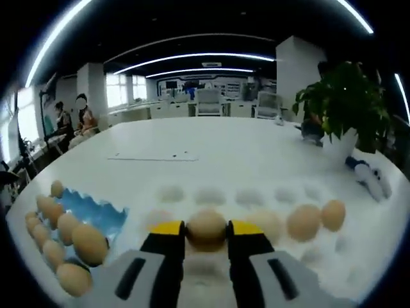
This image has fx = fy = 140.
### Find the depth of the thin flat strip at (152, 157).
The estimated depth of the thin flat strip at (152, 157) from the camera is 1.1 feet.

### So how far is the thin flat strip at (152, 157) from the white table at (224, 154)?
Measured in 3D, the distance from the thin flat strip at (152, 157) to the white table at (224, 154) is 0.6 feet.

### I'm wondering how far the spot at pixel (213, 75) is from the white tray at (257, 199).
The spot at pixel (213, 75) lies at a distance from the white tray at (257, 199) of about 21.8 feet.

